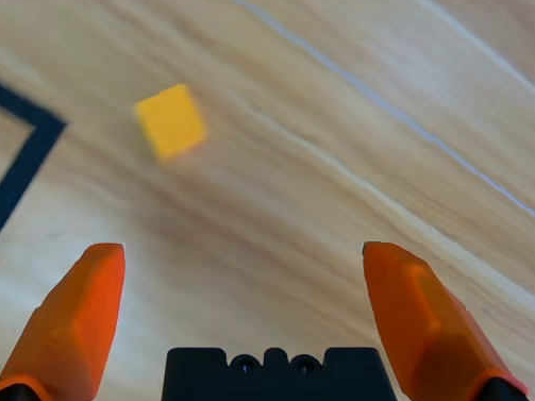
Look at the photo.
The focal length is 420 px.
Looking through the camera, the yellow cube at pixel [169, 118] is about 28.9 centimeters away.
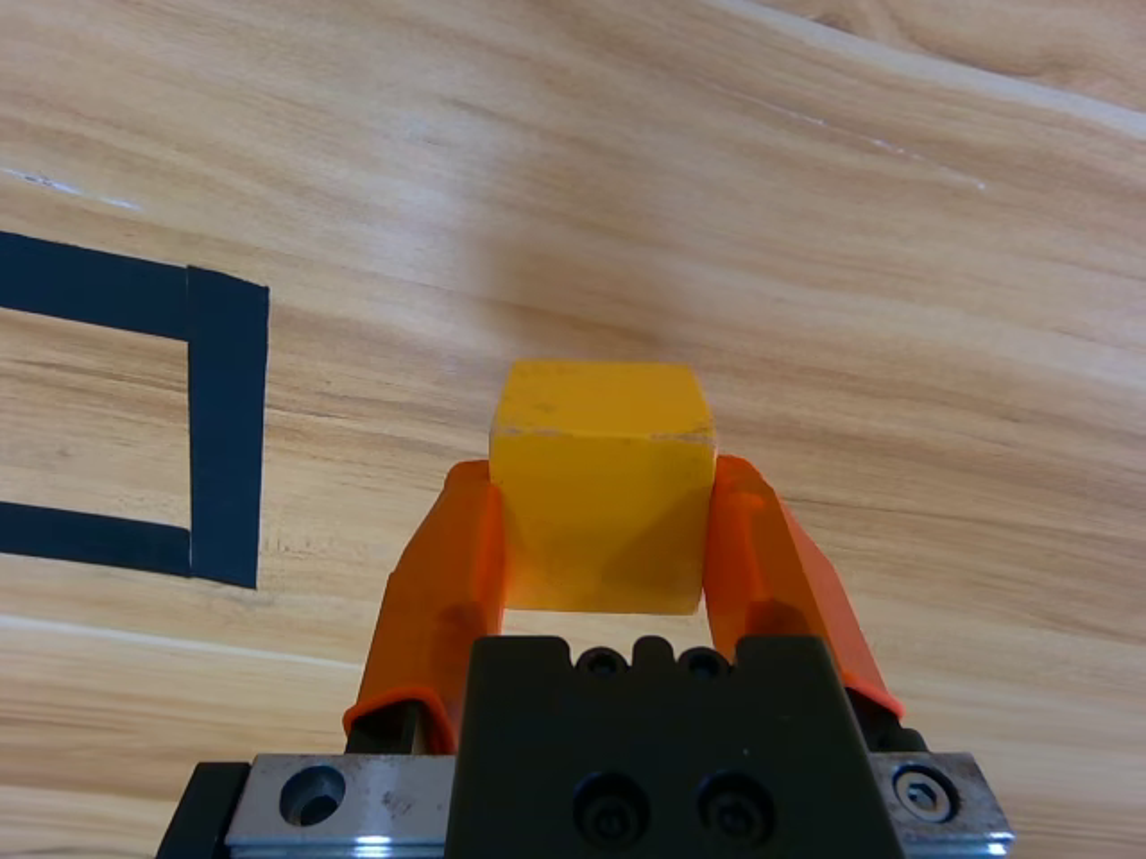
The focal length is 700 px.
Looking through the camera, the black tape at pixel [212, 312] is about 17.8 centimeters away.
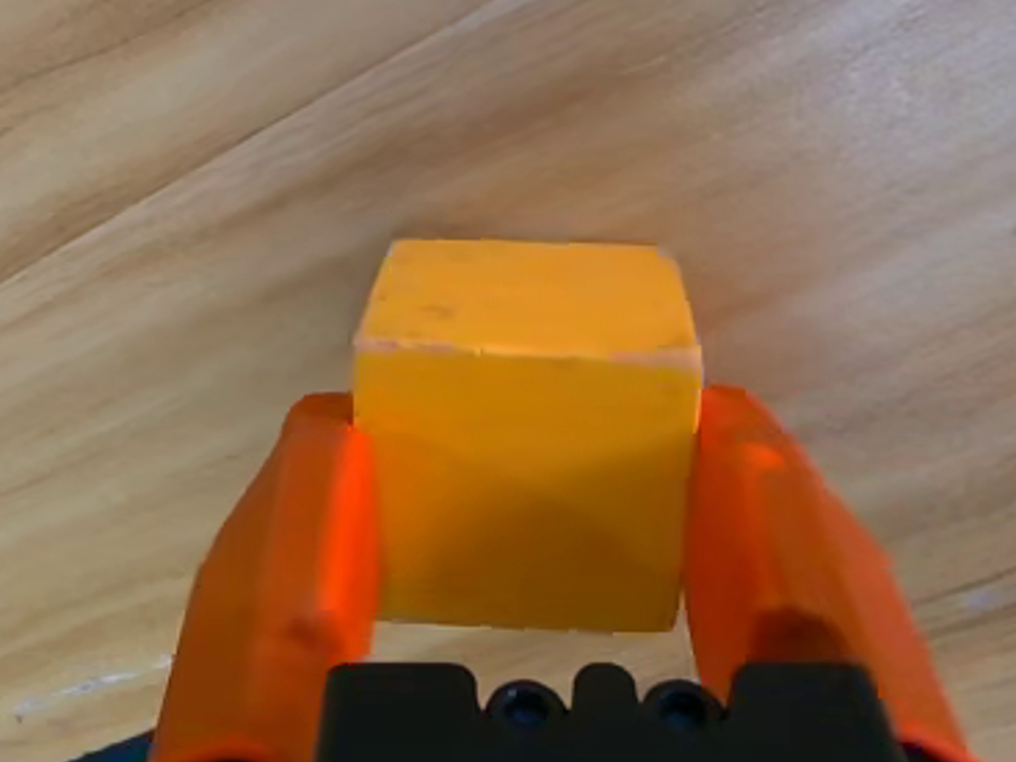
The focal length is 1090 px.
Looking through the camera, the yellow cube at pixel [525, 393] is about 12.6 centimeters away.
